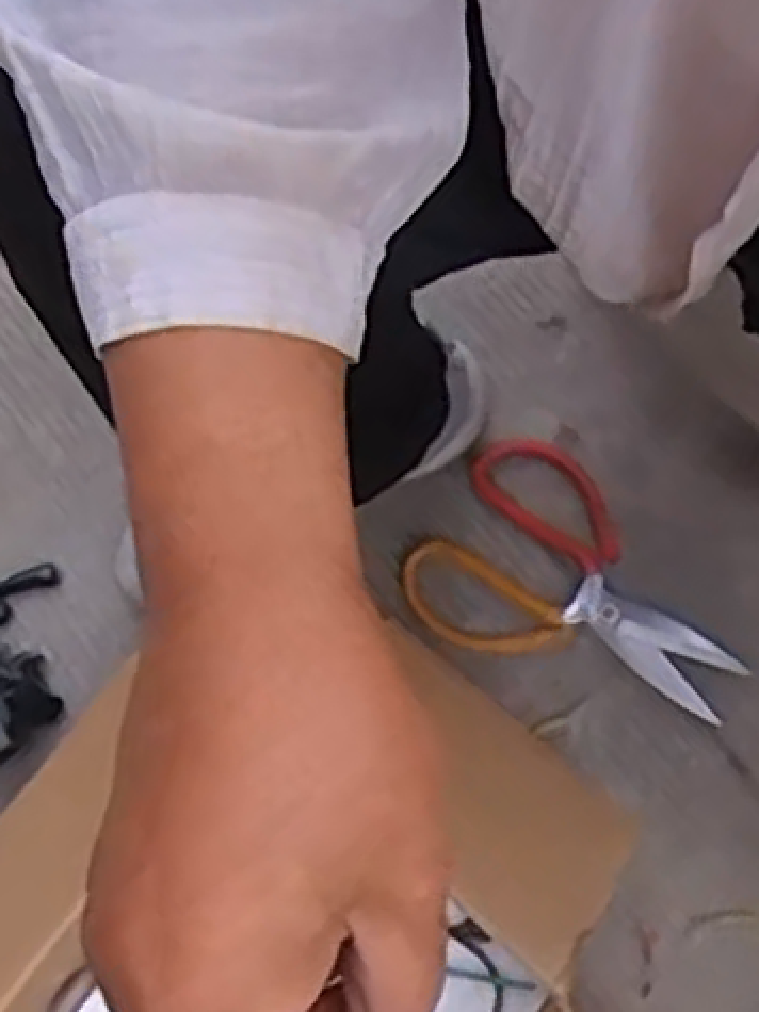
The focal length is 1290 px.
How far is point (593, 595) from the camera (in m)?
0.763
